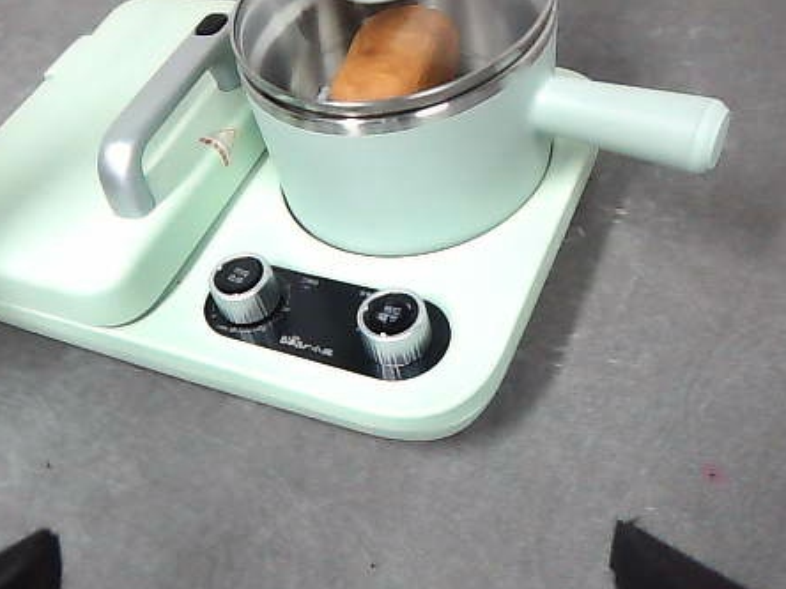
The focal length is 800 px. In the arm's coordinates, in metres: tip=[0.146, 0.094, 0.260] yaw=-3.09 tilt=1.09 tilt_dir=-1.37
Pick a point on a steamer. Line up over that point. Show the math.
Steamer: at (408, 163)
Going straight down, the gripper lands: below the image
Gap right in the image ≈ 0.003 m
Gap up in the image ≈ 0.246 m
Image right, in the arm's axes = (cos(yaw), sin(yaw)) = (cos(-3.09), sin(-3.09)) = (-0.999, -0.052)
Image up, in the arm's axes = (-sin(yaw), cos(yaw)) = (0.052, -0.999)
Move = gap right × image right + gap up × image up = 0.003 × (-0.999, -0.052) + 0.246 × (0.052, -0.999) = (0.010, -0.246) m
Goal = tip + move = (0.146, 0.094) + (0.010, -0.246) = (0.156, -0.152) m
Distance to move = √(0.010² + (-0.246)²) = 0.246 m
Already lined up (within 0.02 m)? 0.246 ≥ 0.02, so no
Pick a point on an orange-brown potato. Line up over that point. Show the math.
Orange-brown potato: at (393, 48)
Going straight down, the gripper lands: below the image
Gap right in the image ≈ 0.003 m
Gap up in the image ≈ 0.300 m
Image right, in the arm's axes = (cos(yaw), sin(yaw)) = (cos(-3.09), sin(-3.09)) = (-0.999, -0.052)
Image up, in the arm's axes = (-sin(yaw), cos(yaw)) = (0.052, -0.999)
Move = gap right × image right + gap up × image up = 0.003 × (-0.999, -0.052) + 0.300 × (0.052, -0.999) = (0.013, -0.300) m
Goal = tip + move = (0.146, 0.094) + (0.013, -0.300) = (0.159, -0.206) m
Distance to move = √(0.013² + (-0.300)²) = 0.300 m
Already lined up (within 0.02 m)? 0.300 ≥ 0.02, so no
